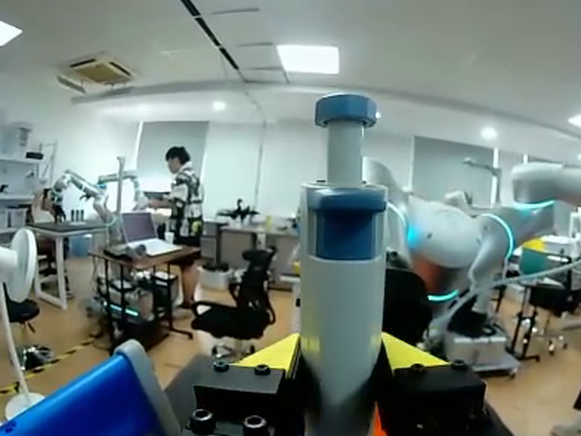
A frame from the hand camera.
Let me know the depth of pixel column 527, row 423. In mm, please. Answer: 1144 millimeters
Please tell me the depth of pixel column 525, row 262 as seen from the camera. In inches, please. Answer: 83.1 inches
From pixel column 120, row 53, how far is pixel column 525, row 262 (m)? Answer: 4.536 meters
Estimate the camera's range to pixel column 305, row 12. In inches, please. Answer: 81.7 inches
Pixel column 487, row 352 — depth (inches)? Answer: 69.6 inches
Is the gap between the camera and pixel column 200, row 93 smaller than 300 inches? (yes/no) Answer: Yes
